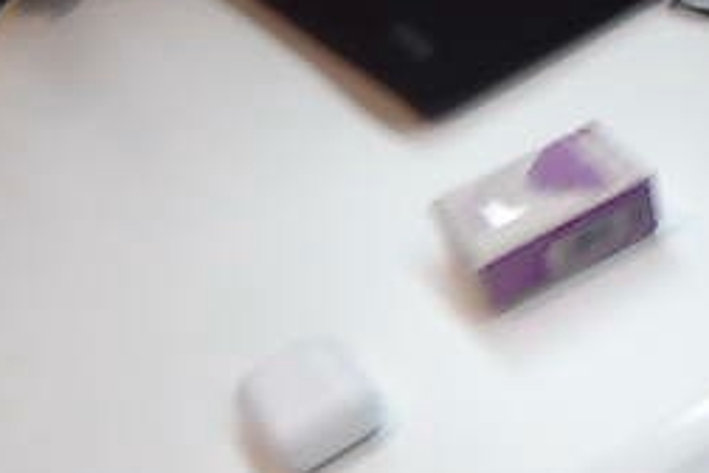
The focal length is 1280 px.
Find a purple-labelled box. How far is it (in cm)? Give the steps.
Pixel: (558, 209)
Opposite edges: (456, 259), (644, 169)
Size in pixels = sqrt((644 - 456)^2 + (259 - 169)^2) = 208 px
Actual size: about 7.7 cm
Depth = focal length * actual size / size in pixels = 1280 * 7.7 / 208 = 47.4 cm
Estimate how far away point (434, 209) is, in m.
0.491
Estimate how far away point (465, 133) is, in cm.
58.0
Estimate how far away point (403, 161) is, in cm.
57.6
